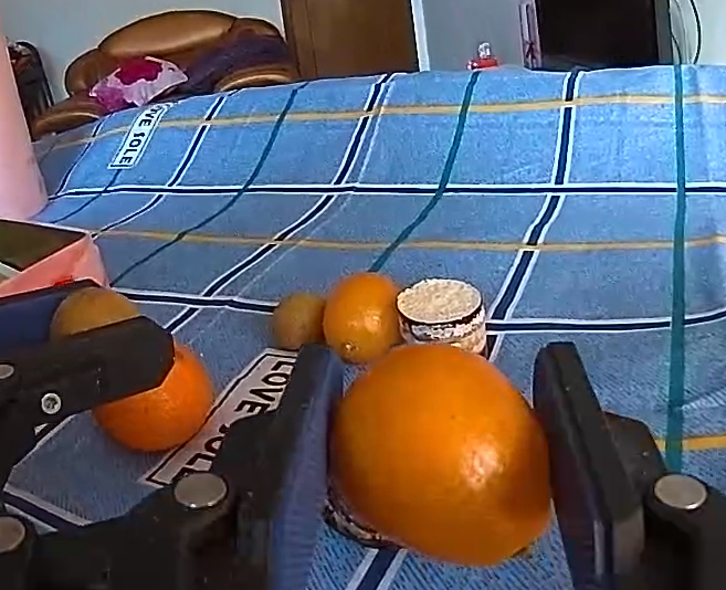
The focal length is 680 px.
- Which is nearer to the camera, would you say: the point at column 238, row 589 or the point at column 402, row 196?
A: the point at column 402, row 196
B: the point at column 238, row 589
- B: the point at column 238, row 589
- Could you work out the distance between the point at column 402, row 196 and the point at column 507, row 291?
A: 10.6 centimetres
B: 15.2 centimetres
- B: 15.2 centimetres
- Which is the far one, the point at column 719, row 54 or the point at column 408, row 134?
A: the point at column 408, row 134
B: the point at column 719, row 54
- B: the point at column 719, row 54
- From where this photo was taken, how far away is the point at column 507, row 291?
A: 65.5 centimetres
B: 31.9 centimetres
- B: 31.9 centimetres
- Distance from the point at column 719, row 54 to the point at column 670, row 382?
A: 81.1 centimetres
B: 41.1 centimetres
C: 159.8 centimetres
- C: 159.8 centimetres
- For this image, determine the depth of the point at column 65, row 580.
A: 14.9 centimetres
B: 7.1 centimetres
- B: 7.1 centimetres
- Depth of the point at column 670, row 382 from the viewer?
A: 22.5 centimetres
B: 33.6 centimetres
- A: 22.5 centimetres
